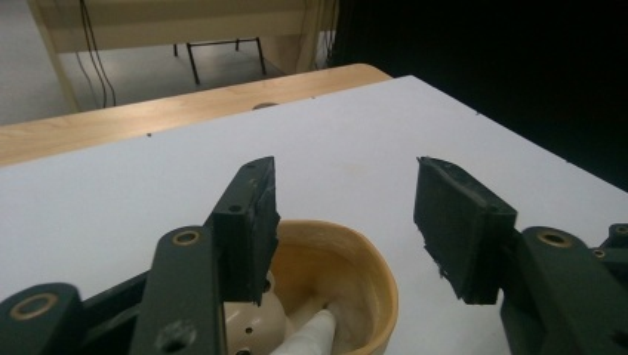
> How far off is the cup at (371, 269) from whoever took this picture? A rough figure will do. Don't use digits.
Fifteen centimetres
> How far apart, point to point, are the spot at (496, 264) and the cup at (371, 269)? A rough figure will do. Don't use digits.
Eight centimetres
> Depth estimate for the spot at (468, 77), please. A rough figure will do. Don't use digits.
Ninety-six centimetres
